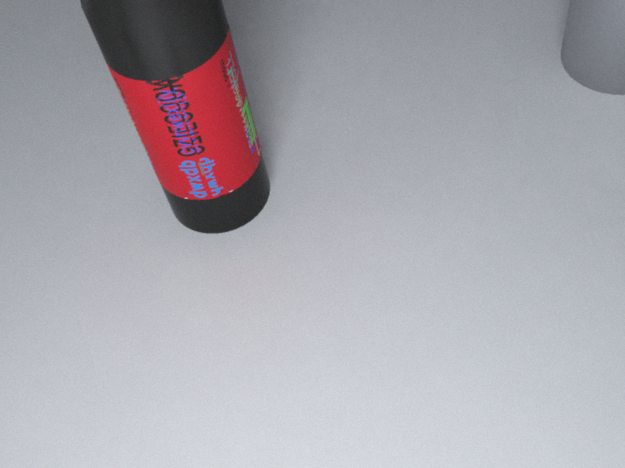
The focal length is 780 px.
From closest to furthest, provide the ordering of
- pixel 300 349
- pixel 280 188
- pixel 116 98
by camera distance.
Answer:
1. pixel 300 349
2. pixel 280 188
3. pixel 116 98

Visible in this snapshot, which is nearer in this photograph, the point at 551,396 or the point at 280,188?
the point at 551,396

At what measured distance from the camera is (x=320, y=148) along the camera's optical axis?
592 millimetres

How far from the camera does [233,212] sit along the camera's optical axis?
543 mm

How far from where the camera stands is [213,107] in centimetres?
46.5

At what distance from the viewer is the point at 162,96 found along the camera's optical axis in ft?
1.462

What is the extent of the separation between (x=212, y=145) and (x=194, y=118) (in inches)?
1.08

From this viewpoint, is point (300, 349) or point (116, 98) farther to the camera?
point (116, 98)

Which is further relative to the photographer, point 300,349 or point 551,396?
point 300,349

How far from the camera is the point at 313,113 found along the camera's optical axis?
61.4 cm

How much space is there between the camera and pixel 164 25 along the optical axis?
0.407 meters

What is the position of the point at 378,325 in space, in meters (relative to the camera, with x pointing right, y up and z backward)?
(0.042, -0.059, -0.499)

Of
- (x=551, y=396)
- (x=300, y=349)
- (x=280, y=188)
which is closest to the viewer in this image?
(x=551, y=396)

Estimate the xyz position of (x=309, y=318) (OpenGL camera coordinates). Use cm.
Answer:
(-0.2, -5.5, -50.8)

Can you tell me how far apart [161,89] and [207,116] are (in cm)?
3.6

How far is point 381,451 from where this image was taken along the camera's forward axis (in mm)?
452

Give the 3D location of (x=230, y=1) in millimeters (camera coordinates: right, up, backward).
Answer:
(-75, 213, -709)

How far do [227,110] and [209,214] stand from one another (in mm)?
89

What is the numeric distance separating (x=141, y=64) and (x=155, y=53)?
1.2 centimetres

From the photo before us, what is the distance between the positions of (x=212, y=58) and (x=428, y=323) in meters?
0.211

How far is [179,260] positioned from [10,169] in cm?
17.9

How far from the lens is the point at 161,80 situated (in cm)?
43.6

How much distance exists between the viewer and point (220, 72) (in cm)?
45.5
